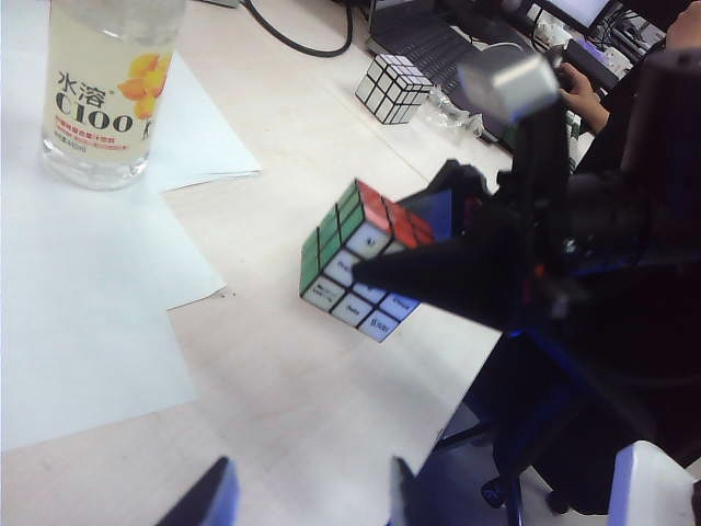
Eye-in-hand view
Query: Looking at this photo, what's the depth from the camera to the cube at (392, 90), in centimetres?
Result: 58.3 centimetres or so.
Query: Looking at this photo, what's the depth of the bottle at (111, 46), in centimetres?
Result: 25.9 centimetres or so.
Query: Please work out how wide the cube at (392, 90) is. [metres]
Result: roughly 0.077 metres
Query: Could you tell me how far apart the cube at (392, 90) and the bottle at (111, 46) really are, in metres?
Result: Roughly 0.376 metres.
